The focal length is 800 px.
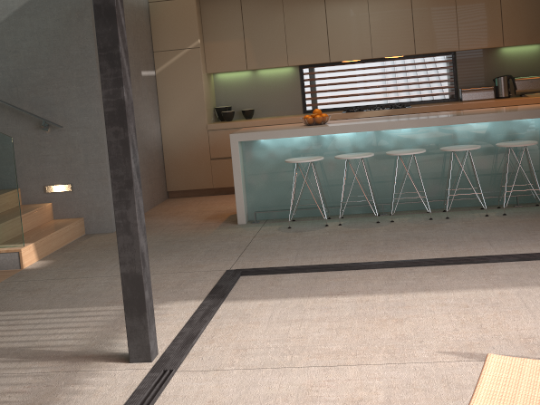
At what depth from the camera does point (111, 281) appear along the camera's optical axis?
6130 mm

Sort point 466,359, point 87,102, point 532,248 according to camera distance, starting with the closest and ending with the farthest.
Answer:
point 466,359 < point 532,248 < point 87,102

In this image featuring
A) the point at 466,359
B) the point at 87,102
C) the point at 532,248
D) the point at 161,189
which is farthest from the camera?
the point at 161,189

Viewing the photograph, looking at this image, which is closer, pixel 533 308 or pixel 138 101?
pixel 533 308

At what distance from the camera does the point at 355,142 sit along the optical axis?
7.85 meters

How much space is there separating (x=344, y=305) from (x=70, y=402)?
1.86 metres

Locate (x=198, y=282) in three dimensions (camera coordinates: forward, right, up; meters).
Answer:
(5.86, -0.51, -0.57)

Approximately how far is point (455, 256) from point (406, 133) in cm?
213

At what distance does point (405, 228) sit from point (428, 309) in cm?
229

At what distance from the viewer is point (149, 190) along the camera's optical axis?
946 cm

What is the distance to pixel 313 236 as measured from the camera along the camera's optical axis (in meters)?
7.07

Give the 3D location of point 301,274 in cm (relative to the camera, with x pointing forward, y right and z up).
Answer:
(588, 23, -52)

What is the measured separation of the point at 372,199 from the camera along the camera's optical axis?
792cm

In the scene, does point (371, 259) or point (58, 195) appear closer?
point (371, 259)

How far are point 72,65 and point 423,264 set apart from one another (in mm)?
4171

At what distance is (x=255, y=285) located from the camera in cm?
570

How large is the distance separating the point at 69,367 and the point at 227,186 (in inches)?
229

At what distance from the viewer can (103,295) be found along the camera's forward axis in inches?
226

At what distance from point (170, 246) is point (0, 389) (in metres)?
3.17

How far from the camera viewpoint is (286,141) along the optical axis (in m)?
7.94

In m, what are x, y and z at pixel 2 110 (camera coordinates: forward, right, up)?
(8.13, -2.73, 0.94)

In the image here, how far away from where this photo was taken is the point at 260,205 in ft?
26.5

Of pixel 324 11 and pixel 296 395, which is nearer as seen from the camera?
pixel 296 395
